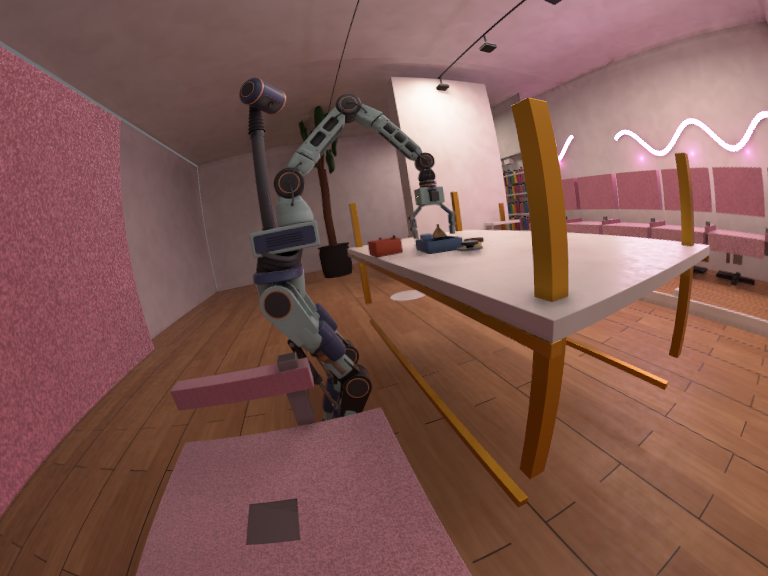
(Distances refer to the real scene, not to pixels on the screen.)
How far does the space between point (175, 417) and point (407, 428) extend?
1.56 m

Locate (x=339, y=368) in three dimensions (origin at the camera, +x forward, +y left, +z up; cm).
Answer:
(93.6, 14.7, -26.6)

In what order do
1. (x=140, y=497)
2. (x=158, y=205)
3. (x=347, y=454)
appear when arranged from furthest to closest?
(x=158, y=205), (x=140, y=497), (x=347, y=454)

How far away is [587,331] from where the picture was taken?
6.134ft

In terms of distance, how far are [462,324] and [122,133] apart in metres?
5.39

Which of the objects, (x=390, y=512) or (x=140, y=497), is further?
(x=140, y=497)

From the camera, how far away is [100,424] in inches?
51.39

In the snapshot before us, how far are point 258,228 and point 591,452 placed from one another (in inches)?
302.55

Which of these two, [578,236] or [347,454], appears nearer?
[347,454]

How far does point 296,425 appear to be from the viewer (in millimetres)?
1435

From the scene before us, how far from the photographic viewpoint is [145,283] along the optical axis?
3.48 m

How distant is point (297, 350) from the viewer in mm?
914

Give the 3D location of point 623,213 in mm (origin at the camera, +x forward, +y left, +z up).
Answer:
(3794, -4169, 1297)

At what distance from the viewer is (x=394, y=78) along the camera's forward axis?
3.61 m

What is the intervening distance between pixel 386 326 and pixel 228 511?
246.0cm

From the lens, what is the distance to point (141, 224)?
3.49m

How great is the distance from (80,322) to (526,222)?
6601 millimetres

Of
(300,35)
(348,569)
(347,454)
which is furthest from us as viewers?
(300,35)

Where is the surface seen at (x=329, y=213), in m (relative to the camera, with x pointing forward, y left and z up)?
(5.896, 1.134, 1.550)

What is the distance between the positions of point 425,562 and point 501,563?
0.65 meters

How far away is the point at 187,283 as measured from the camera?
16.890 feet

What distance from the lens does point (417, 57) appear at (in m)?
3.40
